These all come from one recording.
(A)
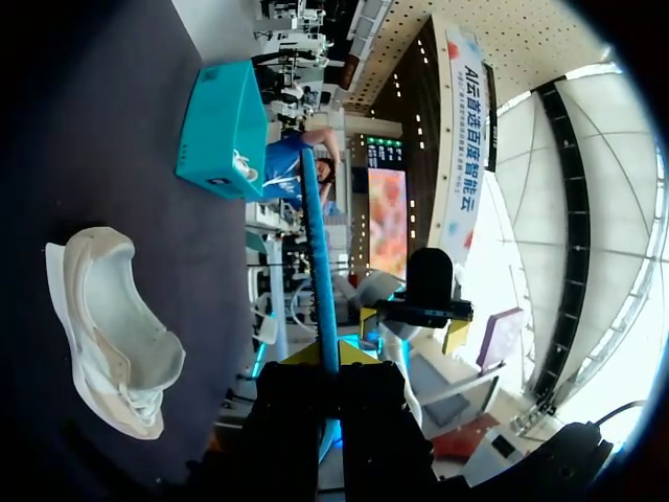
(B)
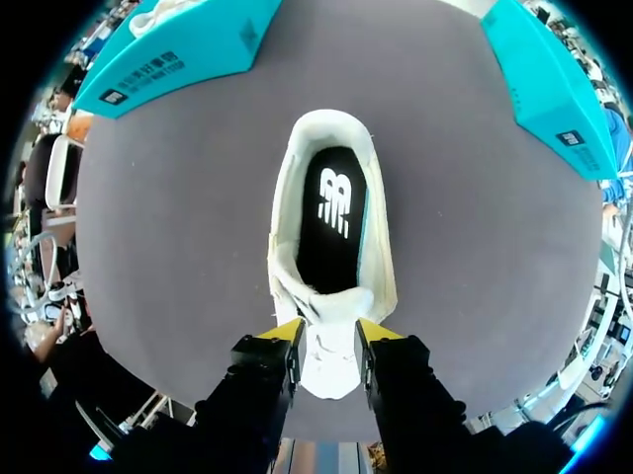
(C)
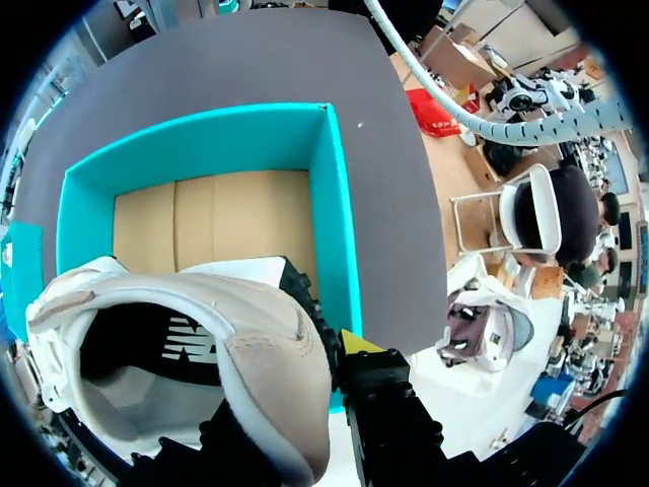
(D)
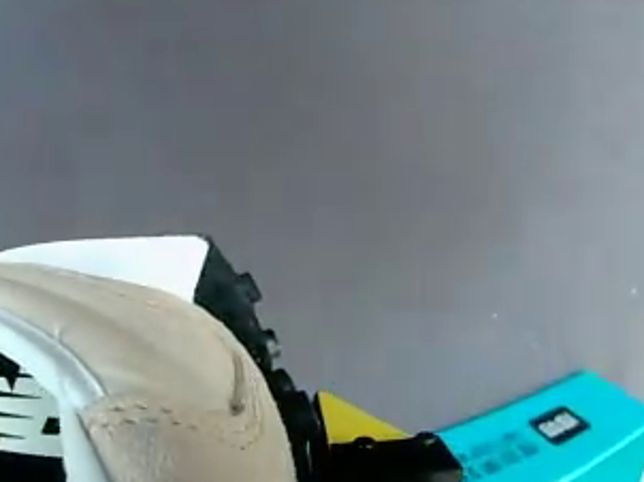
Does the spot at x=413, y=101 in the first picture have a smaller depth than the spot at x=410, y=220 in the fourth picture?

No

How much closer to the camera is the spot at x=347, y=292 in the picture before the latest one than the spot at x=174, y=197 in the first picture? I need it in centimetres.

19.2cm

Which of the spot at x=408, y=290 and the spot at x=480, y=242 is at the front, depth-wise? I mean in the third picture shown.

The spot at x=408, y=290

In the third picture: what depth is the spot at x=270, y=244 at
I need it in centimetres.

29.1cm

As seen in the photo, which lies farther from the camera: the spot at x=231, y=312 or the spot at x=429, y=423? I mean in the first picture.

The spot at x=429, y=423

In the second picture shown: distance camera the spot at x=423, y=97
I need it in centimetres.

19.5cm

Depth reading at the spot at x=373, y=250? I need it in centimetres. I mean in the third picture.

32.5cm

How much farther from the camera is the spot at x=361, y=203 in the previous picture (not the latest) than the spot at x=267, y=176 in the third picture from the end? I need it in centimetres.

11.2cm

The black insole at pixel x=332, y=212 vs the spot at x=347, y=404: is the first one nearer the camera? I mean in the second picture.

Yes

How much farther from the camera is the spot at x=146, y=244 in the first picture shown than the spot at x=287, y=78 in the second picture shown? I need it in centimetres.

9.0cm

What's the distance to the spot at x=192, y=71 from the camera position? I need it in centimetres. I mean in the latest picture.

33.3cm

